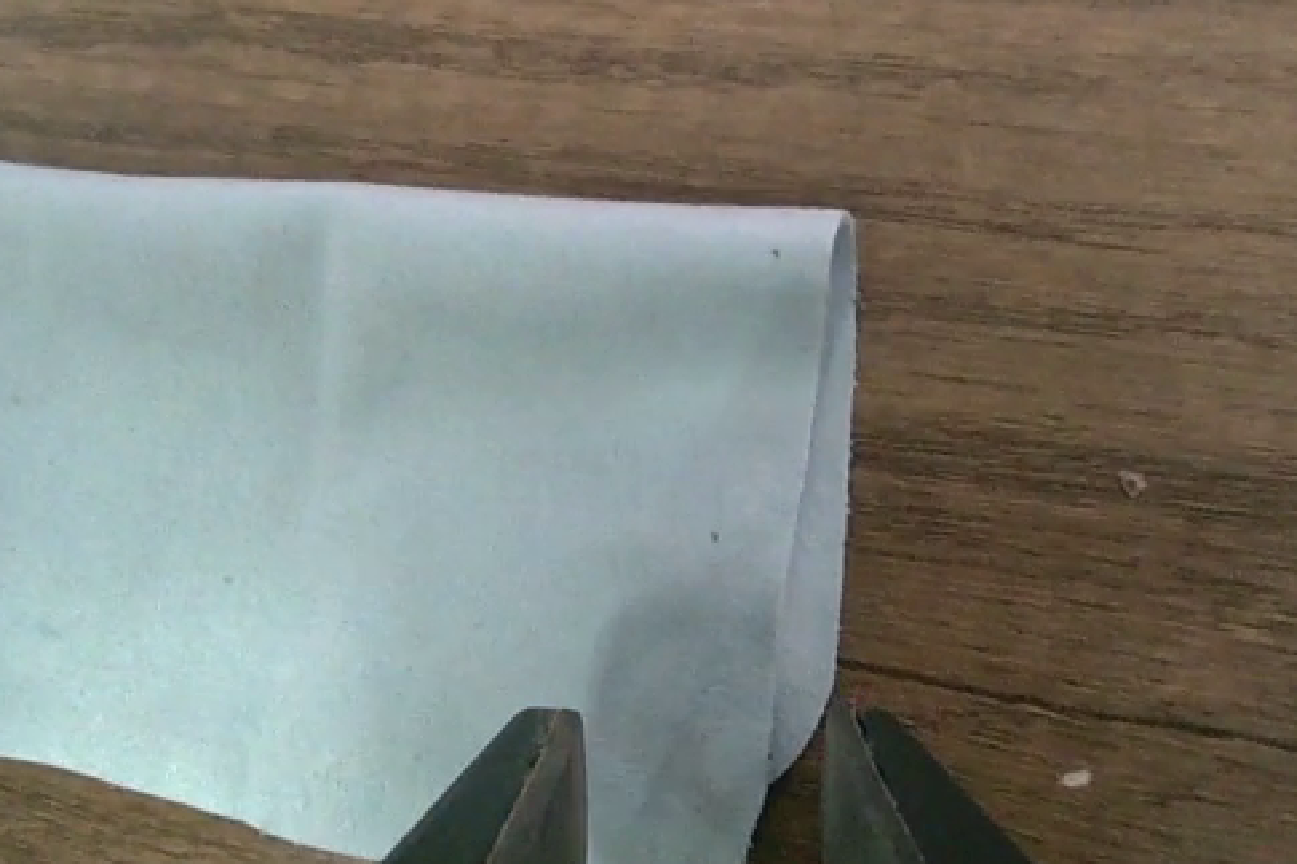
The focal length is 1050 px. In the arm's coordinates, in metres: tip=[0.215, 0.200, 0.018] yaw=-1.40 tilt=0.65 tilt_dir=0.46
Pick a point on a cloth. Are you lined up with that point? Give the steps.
Cloth: pixel (247, 488)
Going straight down, the gripper lands at: (712, 764)
Offset right in the picture ≈ -0.051 m
Offset up in the picture ≈ 0.027 m
Picture right, in the arm's axes = (cos(yaw), sin(yaw)) = (cos(-1.40), sin(-1.40)) = (0.170, -0.985)
Picture up, in the arm's axes = (-sin(yaw), cos(yaw)) = (0.985, 0.170)
Move = offset right · picture right + offset up · picture up = -0.051 · (0.170, -0.985) + 0.027 · (0.985, 0.170) = (0.018, 0.055) m
Goal = tip + move = (0.215, 0.200) + (0.018, 0.055) = (0.233, 0.255) m
Length of the move = √(0.018² + 0.055²) = 0.058 m
Lined up (within 0.02 m)? 0.058 ≥ 0.02, so no
